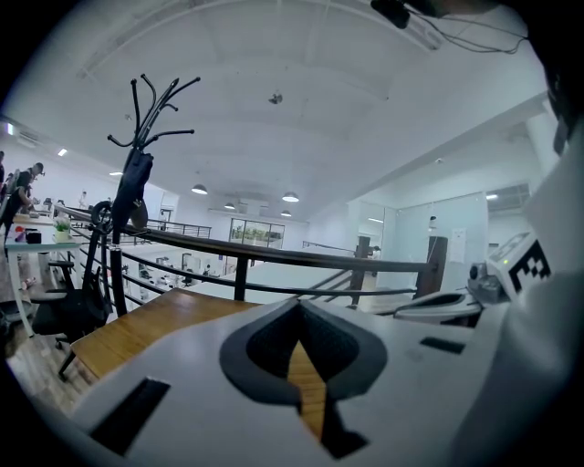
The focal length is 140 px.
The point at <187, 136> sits 287 cm from the camera.
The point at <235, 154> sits 395 cm from the camera.
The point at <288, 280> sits 227 cm from the camera.
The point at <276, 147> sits 360 cm from the camera.
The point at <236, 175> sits 476 cm from the camera.
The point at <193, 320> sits 41 cm from the camera.
